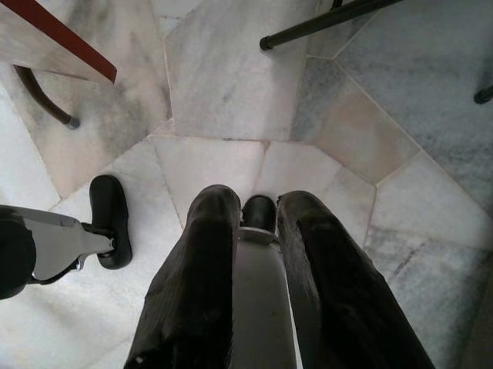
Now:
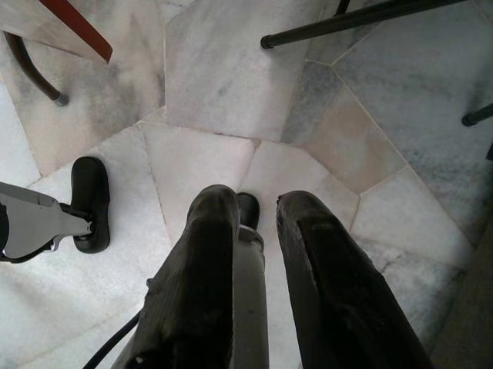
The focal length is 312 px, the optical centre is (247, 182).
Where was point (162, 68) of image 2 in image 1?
[166, 81]
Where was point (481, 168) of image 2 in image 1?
out of view
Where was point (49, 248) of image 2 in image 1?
[75, 267]
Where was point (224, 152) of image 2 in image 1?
[235, 157]
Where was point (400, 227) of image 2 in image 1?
[420, 214]
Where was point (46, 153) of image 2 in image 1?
[63, 176]
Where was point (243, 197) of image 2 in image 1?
[257, 200]
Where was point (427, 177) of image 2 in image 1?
[444, 160]
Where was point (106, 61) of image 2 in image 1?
[111, 81]
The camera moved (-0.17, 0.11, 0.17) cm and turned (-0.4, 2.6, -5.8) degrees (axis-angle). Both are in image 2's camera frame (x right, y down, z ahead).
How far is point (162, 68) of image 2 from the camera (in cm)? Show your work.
Same point in image 1: (166, 81)
Lens distortion: small
With the camera's turn undone = (166, 81) rotated by (0.4, -2.6, 5.8) degrees = (161, 69)
Shift in x = 161 - 162 = -1 px, too small to triangulate
Depth by eye ~ 62.2 cm
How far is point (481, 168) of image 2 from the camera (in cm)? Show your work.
Same point in image 1: out of view, so can't triangulate
Depth by eye ~ 62.6 cm
